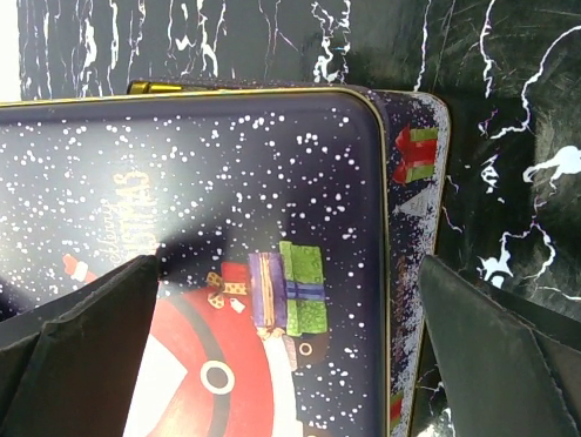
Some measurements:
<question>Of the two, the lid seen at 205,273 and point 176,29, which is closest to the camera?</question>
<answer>the lid seen at 205,273</answer>
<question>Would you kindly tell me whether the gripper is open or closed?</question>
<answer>It is open.</answer>
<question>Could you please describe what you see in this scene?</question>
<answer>A dark Christmas-themed tin with gold edges, decorated with a Santa figure, wrapped presents and white snow dots, rests on a black surface with white marble-like veins. Its top looks shifted out of line with the part beneath it. Two dark gripper fingers reach in from the left and right sides of the view.</answer>
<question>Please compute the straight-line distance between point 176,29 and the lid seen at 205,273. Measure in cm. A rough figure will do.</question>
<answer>22 centimetres</answer>
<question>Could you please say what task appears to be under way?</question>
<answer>Apparently handling a decorated tin's lid.</answer>
